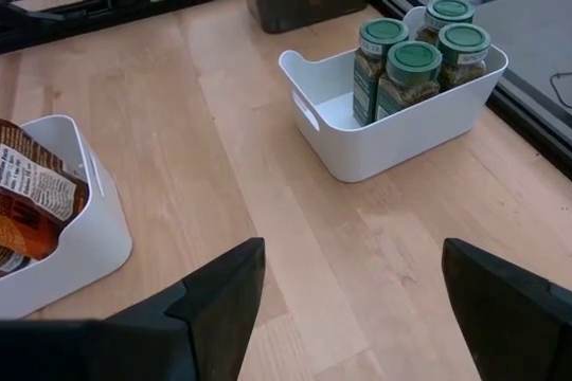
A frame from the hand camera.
The along-axis distance from the fingertips to the white bin @ (358, 151) works out to 20 cm.
Laterally, the white bin @ (358, 151) lies away from the gripper tips by 2 cm to the right.
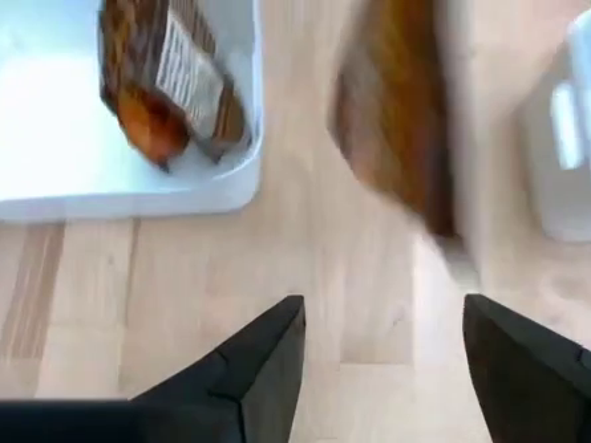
The along-axis distance from the fingertips to the packet @ (173, 101) works out to 12 cm.
Laterally, the packet @ (173, 101) lies away from the gripper tips by 9 cm to the left.
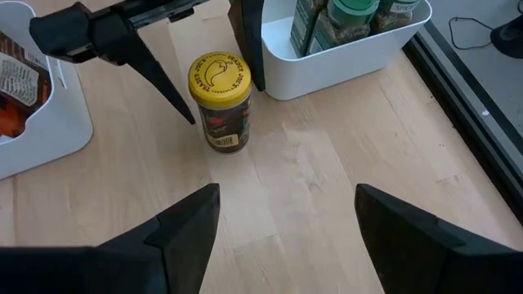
The along-axis distance from the fingertips to the yellow-lidded jar @ (221, 81) works out to 11 cm.
Laterally, the yellow-lidded jar @ (221, 81) lies away from the gripper tips by 4 cm to the left.
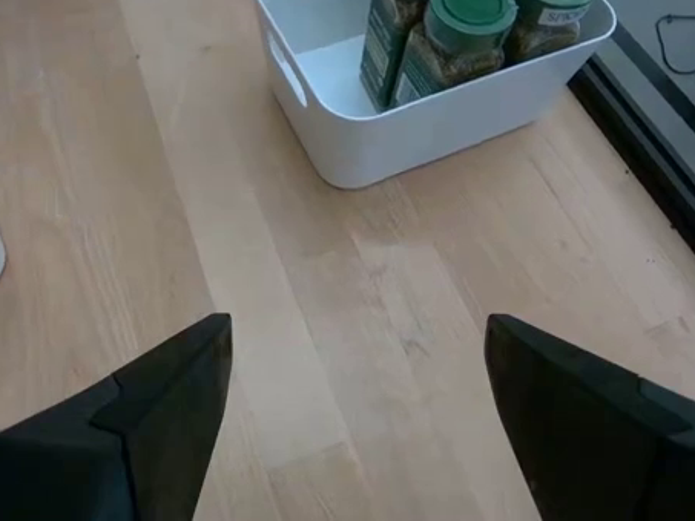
The along-axis distance from the fingertips to the white bin @ (362, 144) works out to 18 cm.
